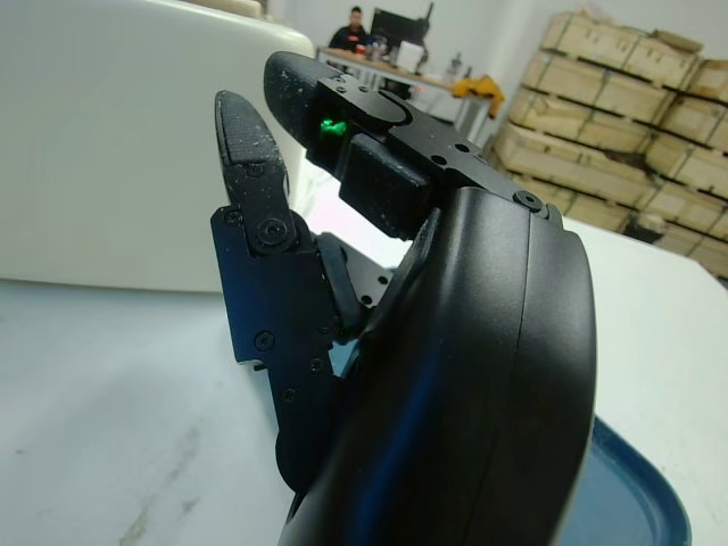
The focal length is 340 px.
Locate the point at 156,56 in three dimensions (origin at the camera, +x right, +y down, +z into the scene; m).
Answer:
(-0.089, -0.096, 0.154)

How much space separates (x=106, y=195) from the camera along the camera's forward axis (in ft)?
0.62

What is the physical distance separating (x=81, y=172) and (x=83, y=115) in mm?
31

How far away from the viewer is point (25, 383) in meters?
0.17

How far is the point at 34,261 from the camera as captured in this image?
0.20 m

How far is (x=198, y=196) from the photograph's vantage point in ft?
0.65

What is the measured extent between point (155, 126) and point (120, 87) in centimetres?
2.1

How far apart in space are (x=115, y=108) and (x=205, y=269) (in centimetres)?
10.1

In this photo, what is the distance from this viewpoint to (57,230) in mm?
196

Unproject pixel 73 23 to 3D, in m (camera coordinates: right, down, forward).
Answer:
(-0.120, -0.105, 0.142)

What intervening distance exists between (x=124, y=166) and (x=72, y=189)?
33mm

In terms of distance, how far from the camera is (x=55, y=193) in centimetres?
18.4

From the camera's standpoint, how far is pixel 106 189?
18.7 centimetres

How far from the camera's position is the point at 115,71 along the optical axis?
15.6 centimetres

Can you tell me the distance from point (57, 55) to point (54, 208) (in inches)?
3.22

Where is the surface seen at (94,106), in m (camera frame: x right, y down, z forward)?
(-0.124, -0.078, 0.163)

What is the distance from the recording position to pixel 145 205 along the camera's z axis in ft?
0.64

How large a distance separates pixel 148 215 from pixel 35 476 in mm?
135
